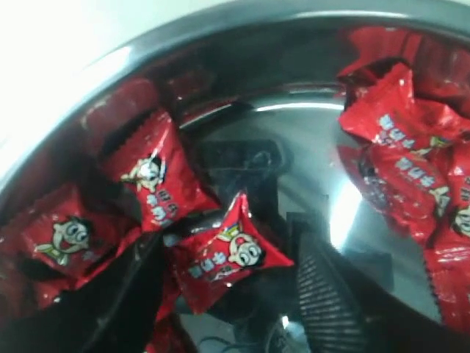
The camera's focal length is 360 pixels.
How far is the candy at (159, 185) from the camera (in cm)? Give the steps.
True size ≈ 3.1 cm
Edges: (132, 135), (177, 219)
Size in pixels = √((177 - 132)² + (219 - 135)²) = 95 px
Distance from the camera = focal length × true size / size in pixels = 360 × 3.1 / 95 = 11.7 cm
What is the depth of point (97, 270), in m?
0.12
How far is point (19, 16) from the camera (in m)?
0.14
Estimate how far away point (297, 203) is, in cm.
13.3
